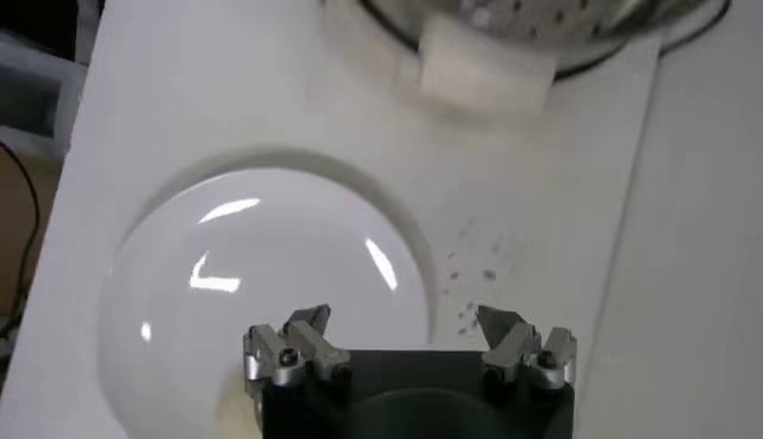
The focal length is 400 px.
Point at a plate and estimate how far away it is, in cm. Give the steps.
Position in the image: (262, 274)
Edges: (100, 344), (395, 231)
Span in pixels = √((395 - 100)² + (344 - 231)²) = 316 px
True span ≈ 29.5 cm
Distance from the camera = focal length × true span / span in pixels = 400 × 29.5 / 316 = 37.3 cm
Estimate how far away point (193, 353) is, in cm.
38.9
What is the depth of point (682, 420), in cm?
35.2
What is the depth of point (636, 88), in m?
0.482
